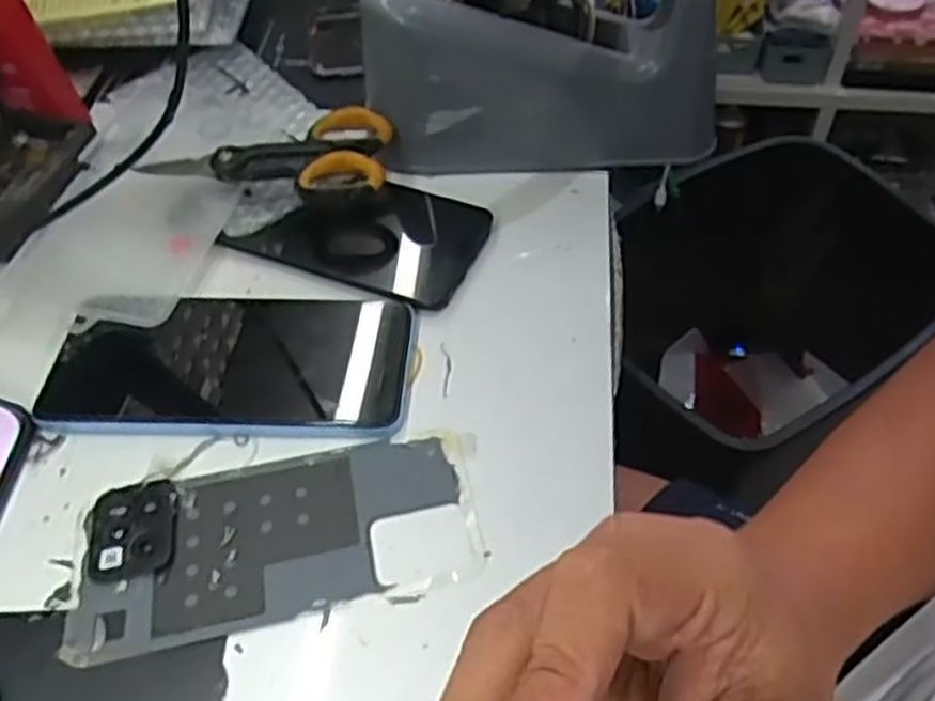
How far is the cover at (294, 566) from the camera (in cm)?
35.6
